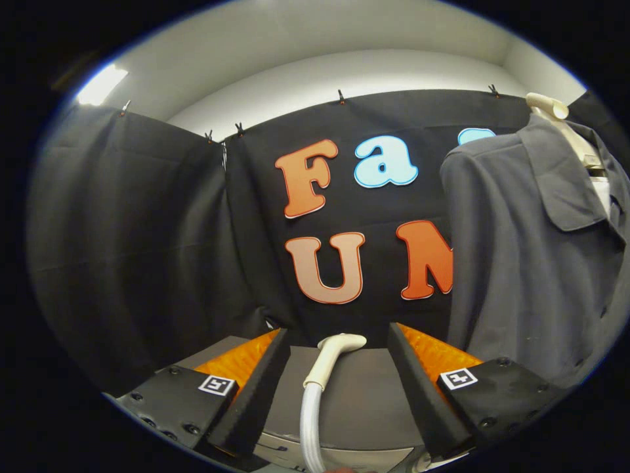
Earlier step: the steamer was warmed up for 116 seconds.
How much distance separates the camera from the spot at 363,394 in mm? Digits only. 245
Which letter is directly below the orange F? The letter U
Along the viewing direction, how far away is the point at 420,226 in mm? Digits only. 705
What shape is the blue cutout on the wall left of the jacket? It is shaped like a lowercase letter a.
Estimate the distance between the camera and the point at 246,270. Use mm. Digits only. 940
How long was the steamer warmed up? The steamer was warmed up for 116 seconds.
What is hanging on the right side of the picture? A dark grey collared garment
need distance the point at 273,175 to the spot at 363,394
Use mm. Digits only. 950
